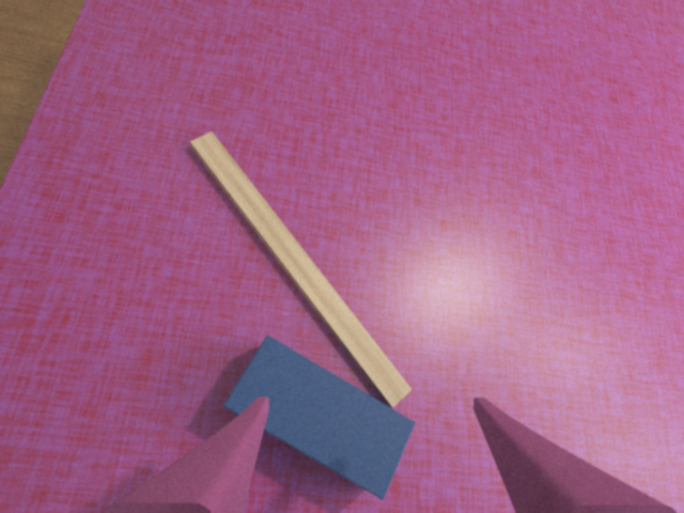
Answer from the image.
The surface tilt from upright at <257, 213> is 90 degrees.
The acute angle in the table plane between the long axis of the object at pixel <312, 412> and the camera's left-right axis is 28 degrees.
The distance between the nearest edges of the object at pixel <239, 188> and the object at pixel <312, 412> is 0.5 cm.
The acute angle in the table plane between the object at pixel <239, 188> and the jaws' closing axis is 51 degrees.
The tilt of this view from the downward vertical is 24 degrees.
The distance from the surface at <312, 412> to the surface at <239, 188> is 14.8 cm.
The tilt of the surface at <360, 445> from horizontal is 0 degrees.
